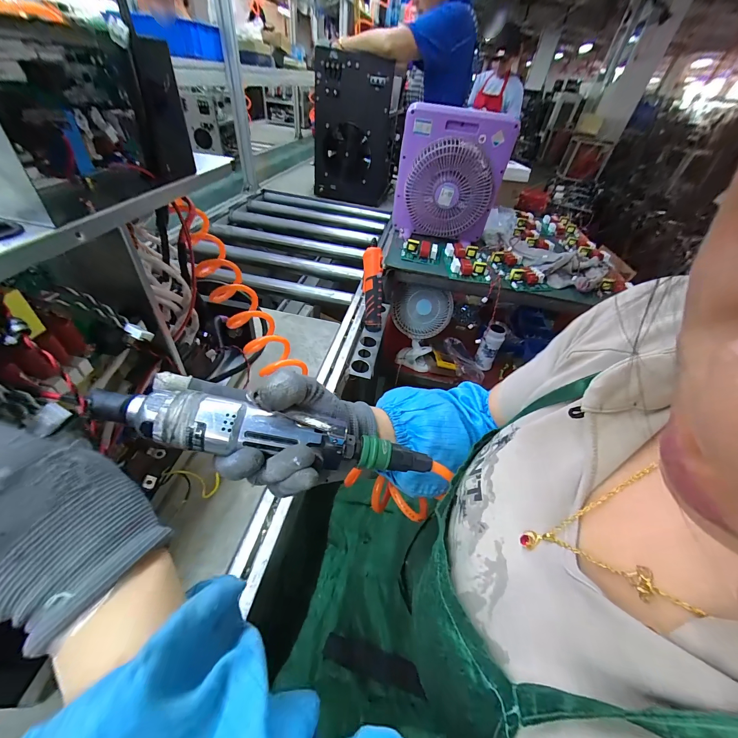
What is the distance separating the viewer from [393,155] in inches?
56.66

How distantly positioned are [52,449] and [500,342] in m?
1.179

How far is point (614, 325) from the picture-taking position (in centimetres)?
22.3

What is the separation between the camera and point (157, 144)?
322mm

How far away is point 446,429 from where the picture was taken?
308mm

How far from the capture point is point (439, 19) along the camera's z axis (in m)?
0.916

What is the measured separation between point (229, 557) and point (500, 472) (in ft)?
1.107

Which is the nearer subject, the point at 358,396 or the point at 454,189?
the point at 454,189

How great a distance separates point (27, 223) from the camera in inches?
8.63

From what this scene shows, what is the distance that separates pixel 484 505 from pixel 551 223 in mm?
1395

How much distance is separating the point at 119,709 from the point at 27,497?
0.317ft

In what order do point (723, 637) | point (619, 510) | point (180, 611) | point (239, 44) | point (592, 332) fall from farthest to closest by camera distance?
1. point (239, 44)
2. point (592, 332)
3. point (619, 510)
4. point (180, 611)
5. point (723, 637)

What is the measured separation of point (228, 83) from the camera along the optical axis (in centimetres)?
100.4

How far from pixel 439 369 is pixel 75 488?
1.073m

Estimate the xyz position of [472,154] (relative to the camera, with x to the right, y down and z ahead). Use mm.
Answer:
(288, -597, 862)

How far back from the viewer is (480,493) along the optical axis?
0.799 ft

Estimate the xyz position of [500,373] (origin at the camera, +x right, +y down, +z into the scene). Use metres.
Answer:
(0.520, 0.018, 1.226)

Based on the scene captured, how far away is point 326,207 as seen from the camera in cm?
133.1

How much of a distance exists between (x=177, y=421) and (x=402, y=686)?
367 millimetres

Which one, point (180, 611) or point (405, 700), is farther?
point (405, 700)

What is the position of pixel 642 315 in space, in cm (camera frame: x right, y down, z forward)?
(18.8, -3.7, 21.4)

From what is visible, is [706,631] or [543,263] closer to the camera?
[706,631]

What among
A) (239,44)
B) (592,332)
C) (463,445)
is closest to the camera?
(592,332)
